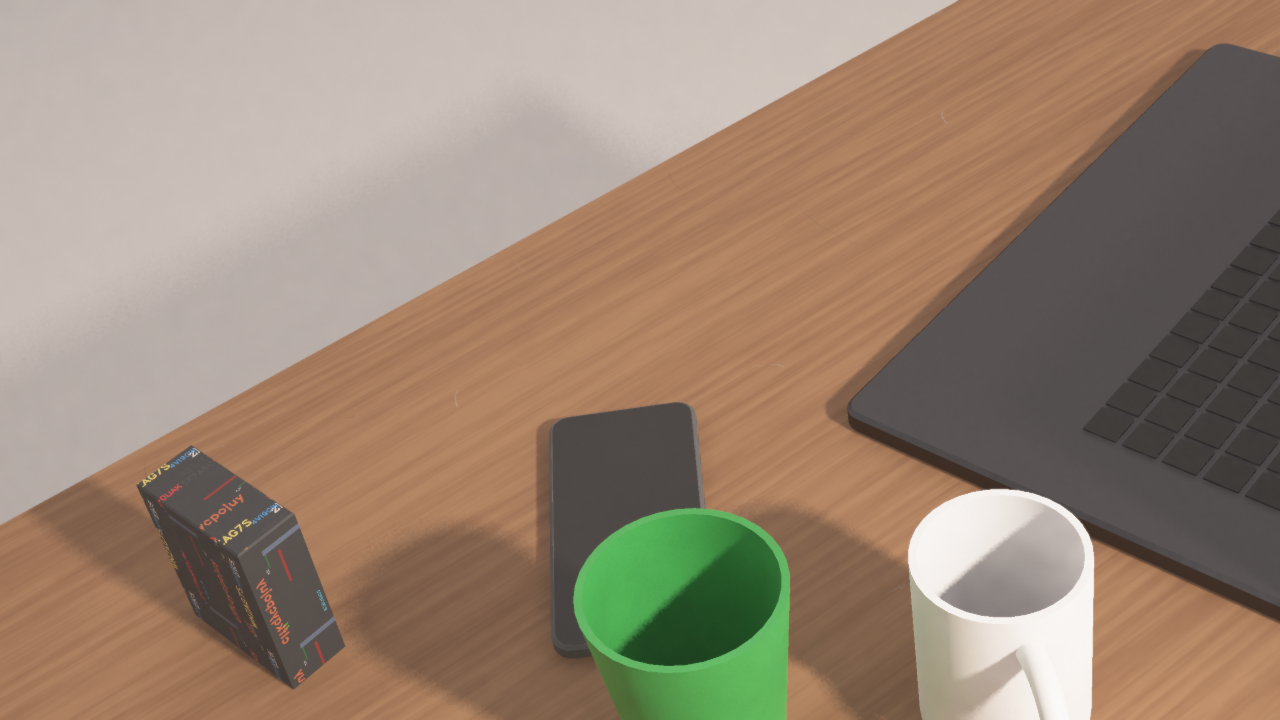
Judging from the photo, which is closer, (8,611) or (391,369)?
(8,611)

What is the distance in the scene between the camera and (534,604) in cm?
79.8

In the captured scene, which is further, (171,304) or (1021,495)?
(171,304)

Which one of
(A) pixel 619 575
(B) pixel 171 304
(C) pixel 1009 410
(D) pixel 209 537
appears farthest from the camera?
(B) pixel 171 304

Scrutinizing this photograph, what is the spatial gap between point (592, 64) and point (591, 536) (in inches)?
62.66

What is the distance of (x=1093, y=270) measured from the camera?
892mm

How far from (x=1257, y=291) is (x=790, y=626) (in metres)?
0.282

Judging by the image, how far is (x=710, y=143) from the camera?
1042 millimetres

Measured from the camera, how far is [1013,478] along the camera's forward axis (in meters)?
0.796

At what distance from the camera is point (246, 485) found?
0.758 meters

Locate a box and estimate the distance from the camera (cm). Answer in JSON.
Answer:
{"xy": [243, 565], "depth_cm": 73.2}

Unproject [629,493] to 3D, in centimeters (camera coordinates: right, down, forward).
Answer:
(-0.5, 6.0, 82.9)

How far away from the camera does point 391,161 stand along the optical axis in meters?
2.239

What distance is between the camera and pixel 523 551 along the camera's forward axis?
0.823 metres

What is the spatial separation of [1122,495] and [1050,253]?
167 millimetres

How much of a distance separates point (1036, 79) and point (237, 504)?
0.530 m

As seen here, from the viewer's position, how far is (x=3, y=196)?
2309 mm

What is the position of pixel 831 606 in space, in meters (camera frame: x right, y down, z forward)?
(0.080, 0.103, 0.773)
